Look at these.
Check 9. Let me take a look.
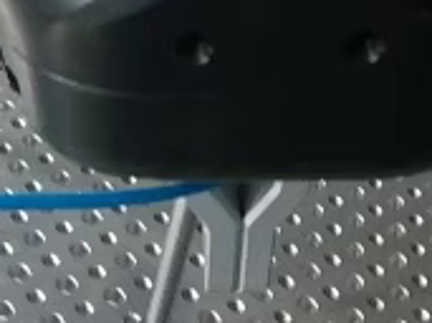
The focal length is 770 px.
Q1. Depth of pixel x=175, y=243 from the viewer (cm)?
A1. 24.6 centimeters

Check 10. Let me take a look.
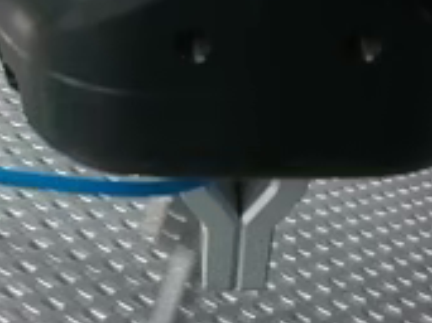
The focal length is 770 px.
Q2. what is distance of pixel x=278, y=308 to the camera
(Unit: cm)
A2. 39.2 centimeters

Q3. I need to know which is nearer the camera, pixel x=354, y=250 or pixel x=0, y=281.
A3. Pixel x=0, y=281

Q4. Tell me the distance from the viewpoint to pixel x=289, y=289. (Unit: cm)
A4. 40.8 centimeters

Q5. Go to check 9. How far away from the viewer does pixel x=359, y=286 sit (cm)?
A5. 34.1 centimeters

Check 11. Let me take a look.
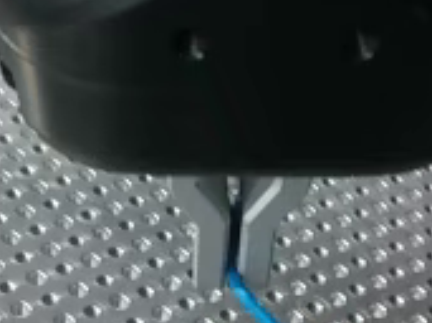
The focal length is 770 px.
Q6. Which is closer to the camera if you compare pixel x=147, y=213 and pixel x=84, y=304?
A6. Pixel x=84, y=304

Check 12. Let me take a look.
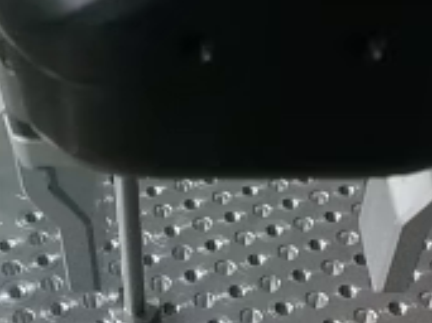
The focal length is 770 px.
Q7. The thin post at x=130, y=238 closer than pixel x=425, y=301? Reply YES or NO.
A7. YES

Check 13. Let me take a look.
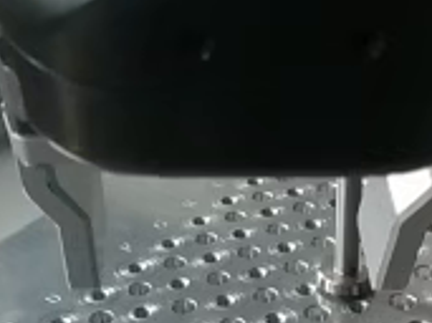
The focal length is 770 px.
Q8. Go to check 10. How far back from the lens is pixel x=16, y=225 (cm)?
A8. 39.2 centimeters

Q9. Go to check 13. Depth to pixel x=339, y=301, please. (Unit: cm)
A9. 25.6 centimeters

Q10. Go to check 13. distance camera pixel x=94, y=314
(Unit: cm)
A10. 25.7 centimeters

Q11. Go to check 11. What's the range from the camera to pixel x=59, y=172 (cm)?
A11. 40.9 centimeters

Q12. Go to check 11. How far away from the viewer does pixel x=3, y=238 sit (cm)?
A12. 36.8 centimeters

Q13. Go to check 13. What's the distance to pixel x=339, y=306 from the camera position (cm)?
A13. 25.3 centimeters

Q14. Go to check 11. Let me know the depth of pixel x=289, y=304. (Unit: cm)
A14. 37.2 centimeters

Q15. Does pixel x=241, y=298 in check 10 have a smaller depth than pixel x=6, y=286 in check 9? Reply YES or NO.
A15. NO

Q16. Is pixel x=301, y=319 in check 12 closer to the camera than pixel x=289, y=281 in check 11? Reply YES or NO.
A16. YES

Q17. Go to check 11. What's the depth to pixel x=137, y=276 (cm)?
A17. 36.7 centimeters

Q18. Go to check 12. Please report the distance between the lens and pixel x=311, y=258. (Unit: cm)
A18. 32.5 centimeters

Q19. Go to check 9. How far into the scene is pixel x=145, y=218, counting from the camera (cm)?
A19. 33.9 centimeters

